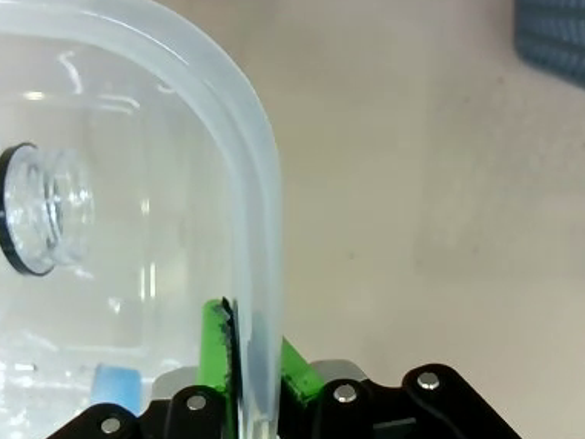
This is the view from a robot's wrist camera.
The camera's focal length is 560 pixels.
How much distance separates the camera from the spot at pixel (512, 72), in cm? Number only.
32.6

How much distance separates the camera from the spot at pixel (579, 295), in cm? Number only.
38.9

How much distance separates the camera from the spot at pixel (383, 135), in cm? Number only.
33.6

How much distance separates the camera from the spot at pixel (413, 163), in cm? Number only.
34.4

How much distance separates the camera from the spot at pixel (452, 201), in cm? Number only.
35.4

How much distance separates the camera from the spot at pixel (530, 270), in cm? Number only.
37.8

